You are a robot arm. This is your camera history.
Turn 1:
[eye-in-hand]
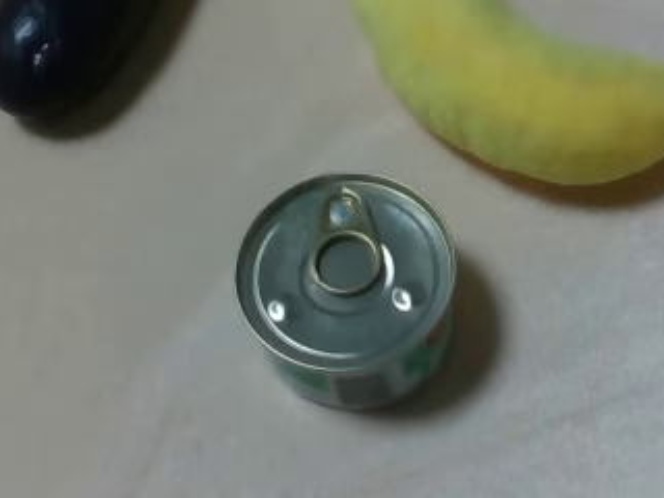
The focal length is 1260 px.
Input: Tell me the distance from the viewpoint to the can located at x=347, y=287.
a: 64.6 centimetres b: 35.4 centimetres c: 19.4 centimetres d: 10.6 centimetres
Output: b
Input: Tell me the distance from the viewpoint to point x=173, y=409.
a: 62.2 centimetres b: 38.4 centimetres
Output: b
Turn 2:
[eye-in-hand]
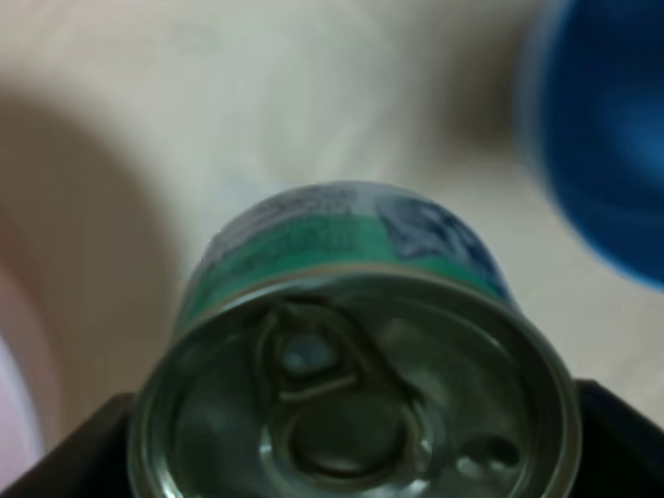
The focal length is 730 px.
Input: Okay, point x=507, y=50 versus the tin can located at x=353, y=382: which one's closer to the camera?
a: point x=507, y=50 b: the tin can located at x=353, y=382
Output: b
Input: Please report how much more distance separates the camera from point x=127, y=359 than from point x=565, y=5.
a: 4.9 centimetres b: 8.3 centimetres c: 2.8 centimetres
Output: a
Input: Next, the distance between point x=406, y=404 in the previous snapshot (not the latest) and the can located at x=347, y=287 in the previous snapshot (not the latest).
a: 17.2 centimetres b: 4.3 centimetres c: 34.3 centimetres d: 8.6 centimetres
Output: b
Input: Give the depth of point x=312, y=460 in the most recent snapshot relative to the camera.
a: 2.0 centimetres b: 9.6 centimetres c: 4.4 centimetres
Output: b
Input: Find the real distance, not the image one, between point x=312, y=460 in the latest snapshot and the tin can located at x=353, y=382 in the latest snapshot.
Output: 1.2 centimetres
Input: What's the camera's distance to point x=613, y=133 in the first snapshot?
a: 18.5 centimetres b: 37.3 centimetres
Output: b
